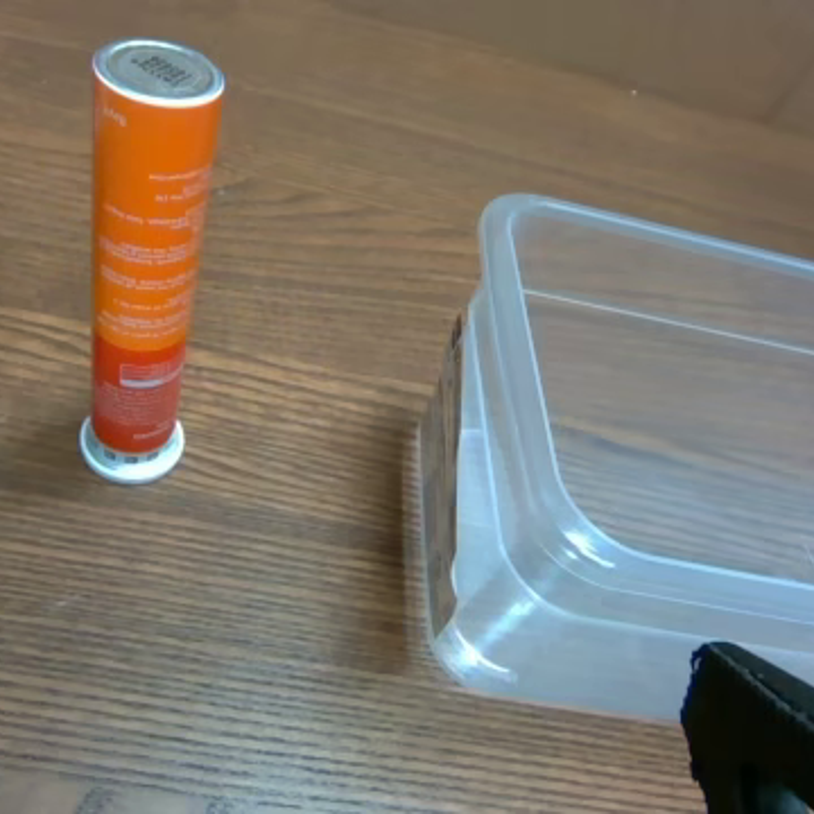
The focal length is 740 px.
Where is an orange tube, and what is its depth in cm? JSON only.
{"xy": [157, 82], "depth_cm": 15.0}
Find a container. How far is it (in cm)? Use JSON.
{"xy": [740, 426], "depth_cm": 30.9}
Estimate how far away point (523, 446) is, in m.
0.161
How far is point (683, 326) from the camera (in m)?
0.259
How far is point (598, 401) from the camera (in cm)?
30.0
